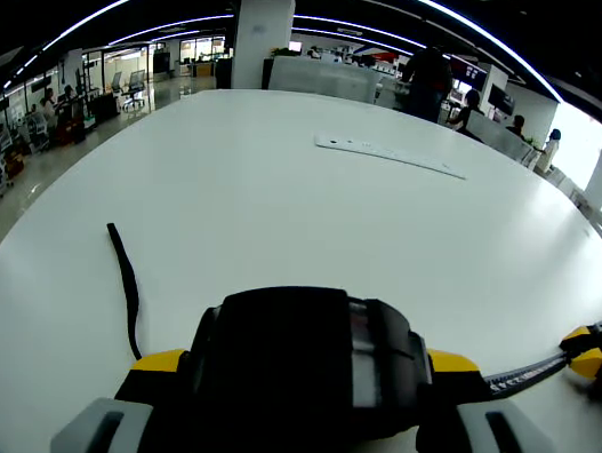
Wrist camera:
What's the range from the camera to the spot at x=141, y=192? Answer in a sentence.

From where the picture was taken, the spot at x=141, y=192 is about 23.1cm away.

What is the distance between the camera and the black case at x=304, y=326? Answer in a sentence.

The range from the camera to the black case at x=304, y=326 is 5.9cm.

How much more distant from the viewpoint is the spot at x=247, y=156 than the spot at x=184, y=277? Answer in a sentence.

The spot at x=247, y=156 is farther from the camera than the spot at x=184, y=277 by 15.9cm.

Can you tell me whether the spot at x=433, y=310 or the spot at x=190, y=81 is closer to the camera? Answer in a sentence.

Comparing the spot at x=433, y=310 with the spot at x=190, y=81, the nearer to the camera is the spot at x=433, y=310.

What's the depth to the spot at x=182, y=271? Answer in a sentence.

In camera coordinates, the spot at x=182, y=271 has a depth of 15.9cm.

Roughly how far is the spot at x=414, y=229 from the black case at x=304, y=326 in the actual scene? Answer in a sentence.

The distance separating the spot at x=414, y=229 and the black case at x=304, y=326 is roughly 20.9cm.

